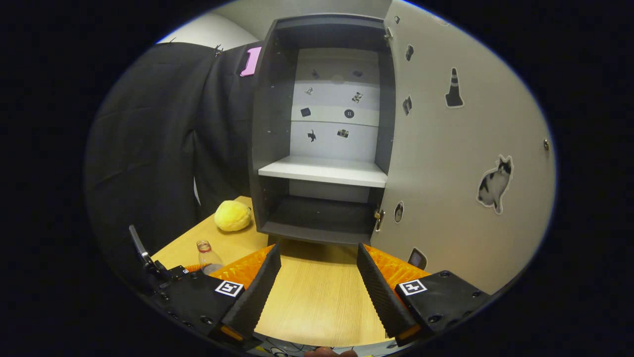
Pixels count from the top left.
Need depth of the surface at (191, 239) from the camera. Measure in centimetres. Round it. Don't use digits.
fifty-one centimetres
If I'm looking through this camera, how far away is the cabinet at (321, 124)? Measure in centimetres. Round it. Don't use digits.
sixty-three centimetres
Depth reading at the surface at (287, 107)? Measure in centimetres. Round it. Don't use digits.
fifty-six centimetres
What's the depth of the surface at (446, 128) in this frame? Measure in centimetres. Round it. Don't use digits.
fourteen centimetres
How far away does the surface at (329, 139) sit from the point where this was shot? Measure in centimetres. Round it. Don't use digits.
sixty-five centimetres
